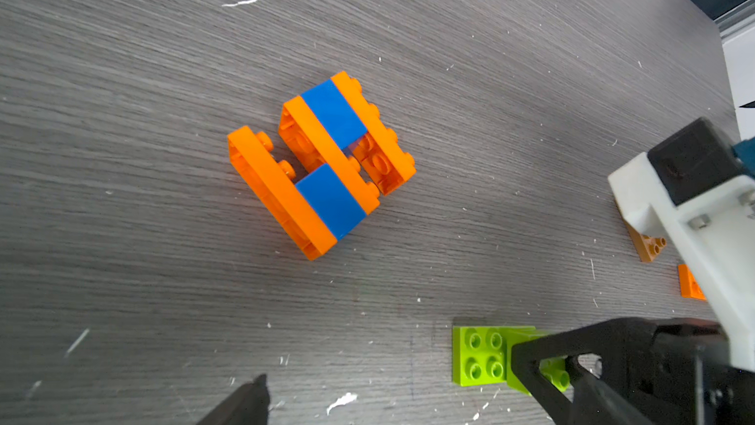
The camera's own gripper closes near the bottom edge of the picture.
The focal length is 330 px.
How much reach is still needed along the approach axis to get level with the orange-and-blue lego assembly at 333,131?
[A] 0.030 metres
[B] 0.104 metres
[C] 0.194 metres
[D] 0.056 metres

[B] 0.104 metres

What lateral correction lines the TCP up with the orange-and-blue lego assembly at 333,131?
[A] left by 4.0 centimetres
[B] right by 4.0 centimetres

[A] left by 4.0 centimetres

